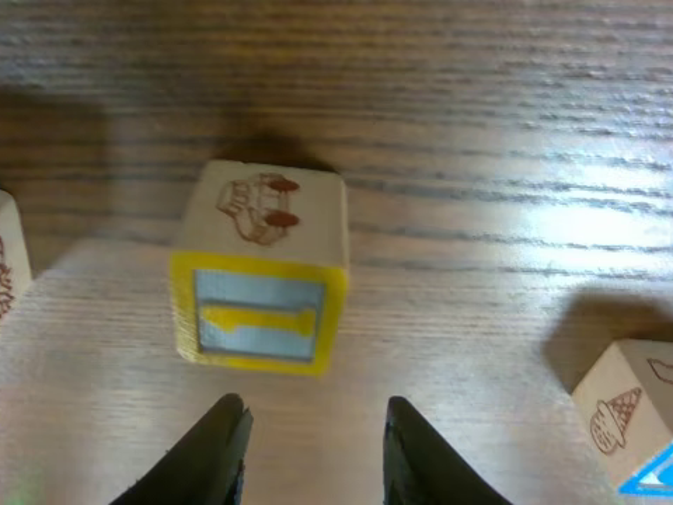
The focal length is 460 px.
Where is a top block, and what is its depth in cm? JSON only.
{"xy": [261, 253], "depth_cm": 7.6}
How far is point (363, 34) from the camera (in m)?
0.080
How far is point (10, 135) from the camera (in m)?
0.095
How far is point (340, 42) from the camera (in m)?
0.081
